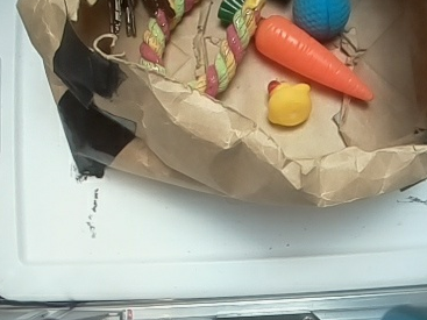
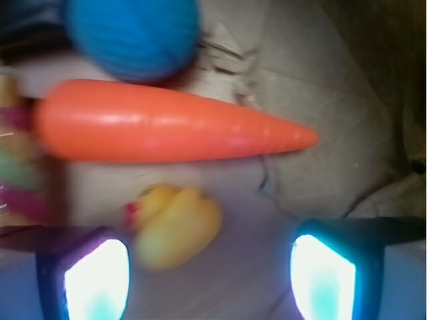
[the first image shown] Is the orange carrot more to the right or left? right
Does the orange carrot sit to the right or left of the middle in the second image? left
